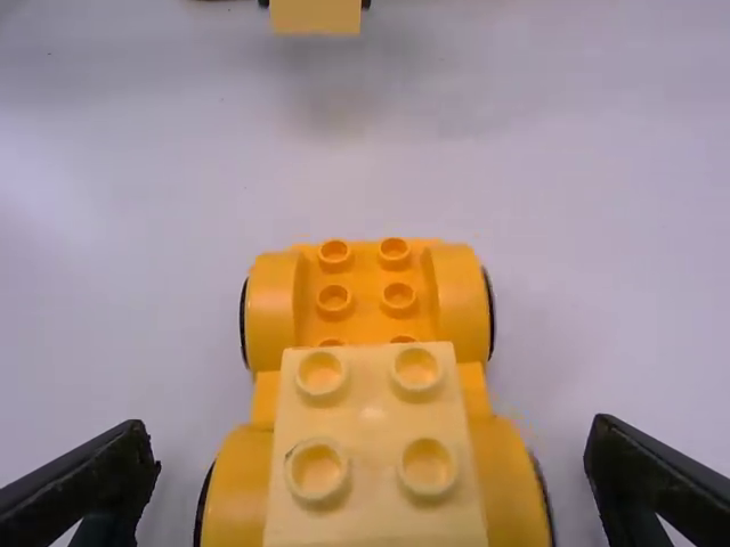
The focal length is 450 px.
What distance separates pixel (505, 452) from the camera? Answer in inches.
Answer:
Looks like 3.0 in.
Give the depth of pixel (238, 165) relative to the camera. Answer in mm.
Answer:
I'd say 193 mm.
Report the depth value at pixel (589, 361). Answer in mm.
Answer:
124 mm from the camera.
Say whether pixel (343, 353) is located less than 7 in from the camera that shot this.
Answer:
Yes.
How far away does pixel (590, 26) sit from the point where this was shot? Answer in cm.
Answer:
Approximately 28.2 cm.
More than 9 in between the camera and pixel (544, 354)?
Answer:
No.
